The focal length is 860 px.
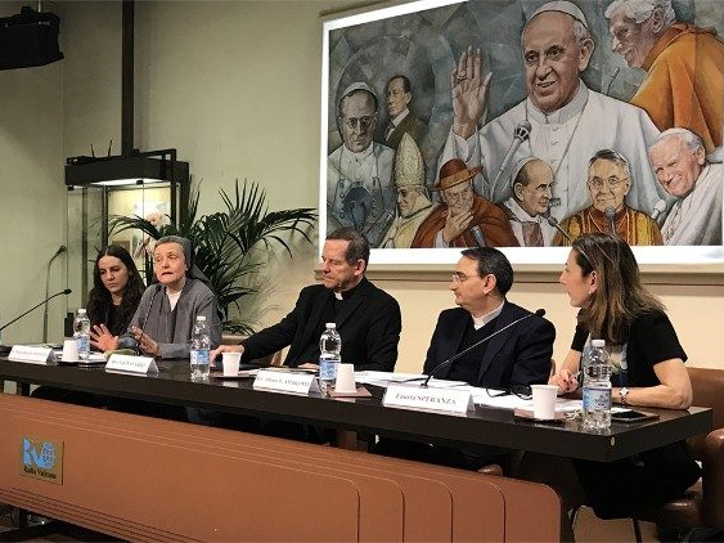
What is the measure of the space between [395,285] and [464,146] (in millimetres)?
889

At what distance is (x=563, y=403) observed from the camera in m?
2.39

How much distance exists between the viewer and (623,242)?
8.80 feet

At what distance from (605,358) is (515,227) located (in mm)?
2104

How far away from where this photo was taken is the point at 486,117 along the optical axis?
14.6 feet

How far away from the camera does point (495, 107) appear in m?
4.42

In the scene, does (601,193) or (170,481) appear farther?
(601,193)

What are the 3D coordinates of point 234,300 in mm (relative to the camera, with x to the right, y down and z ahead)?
(-820, 186, 5533)

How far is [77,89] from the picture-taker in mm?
6732

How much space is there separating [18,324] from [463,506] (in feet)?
17.4

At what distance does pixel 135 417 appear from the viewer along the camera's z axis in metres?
2.96

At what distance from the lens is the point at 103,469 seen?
298cm

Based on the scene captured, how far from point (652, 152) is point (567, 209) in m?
0.48

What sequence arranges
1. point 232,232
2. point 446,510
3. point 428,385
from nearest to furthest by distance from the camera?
point 446,510, point 428,385, point 232,232

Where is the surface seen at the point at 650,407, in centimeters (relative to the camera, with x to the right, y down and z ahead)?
(82, 39, 245)

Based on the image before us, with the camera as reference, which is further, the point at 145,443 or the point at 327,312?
the point at 327,312

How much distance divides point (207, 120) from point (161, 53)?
0.75m

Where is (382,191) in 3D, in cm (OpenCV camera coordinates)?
(12, -45, 487)

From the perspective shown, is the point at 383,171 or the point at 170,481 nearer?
the point at 170,481

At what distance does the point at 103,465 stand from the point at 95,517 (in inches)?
7.6

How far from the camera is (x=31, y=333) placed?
667cm

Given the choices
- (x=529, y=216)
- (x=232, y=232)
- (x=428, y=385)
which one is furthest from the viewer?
(x=232, y=232)

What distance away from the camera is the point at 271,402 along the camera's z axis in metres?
2.54
